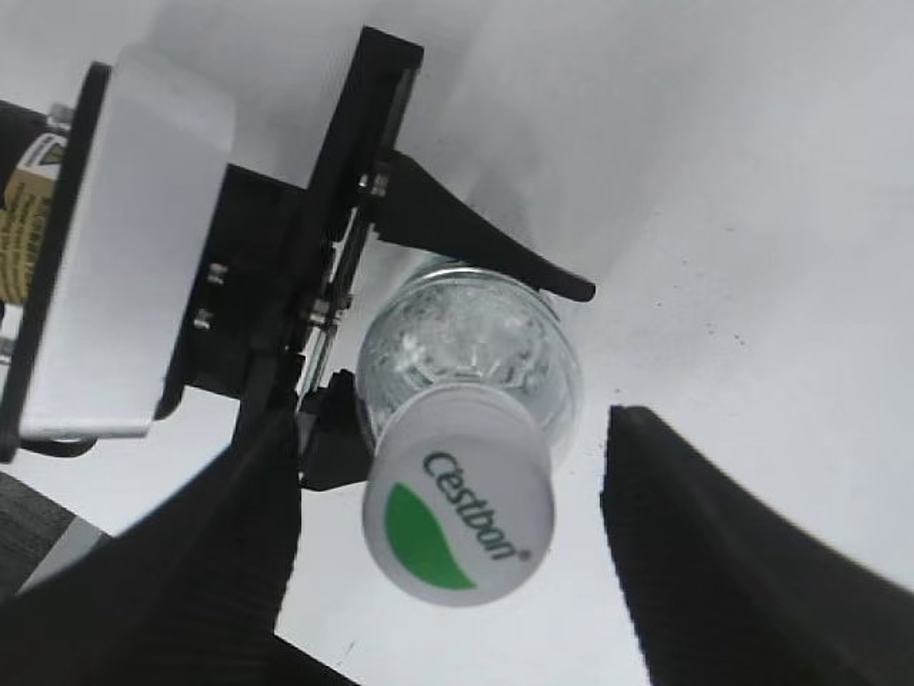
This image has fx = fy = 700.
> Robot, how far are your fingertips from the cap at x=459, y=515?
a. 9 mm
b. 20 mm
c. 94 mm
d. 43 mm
a. 9 mm
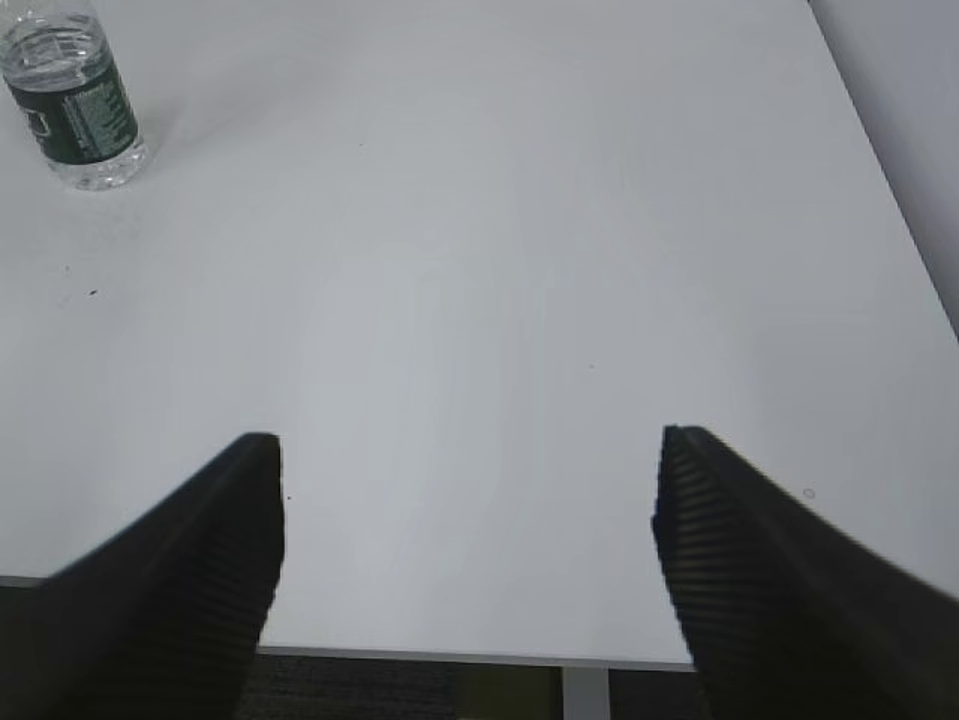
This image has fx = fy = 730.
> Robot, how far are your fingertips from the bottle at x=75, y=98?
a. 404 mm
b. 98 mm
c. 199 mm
a. 404 mm
